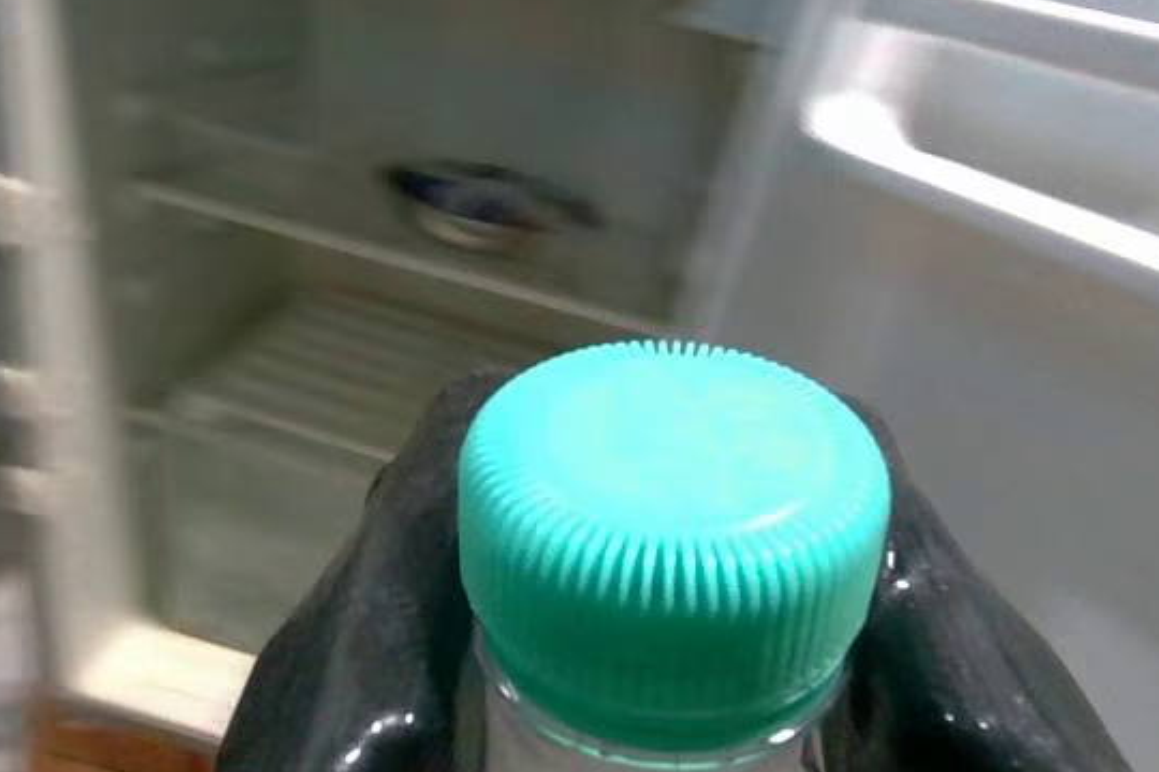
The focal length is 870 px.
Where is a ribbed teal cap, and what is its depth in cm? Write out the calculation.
Location: (679, 502)
Endpoints: (460, 545), (883, 545)
Apparent span = 883 - 460 = 423 px
True span ≈ 3.0 cm
Depth = focal length * true span / apparent span = 870 * 3.0 / 423 = 6.2 cm
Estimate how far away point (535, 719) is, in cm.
6.4
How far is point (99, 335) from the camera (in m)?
0.615
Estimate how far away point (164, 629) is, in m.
0.785
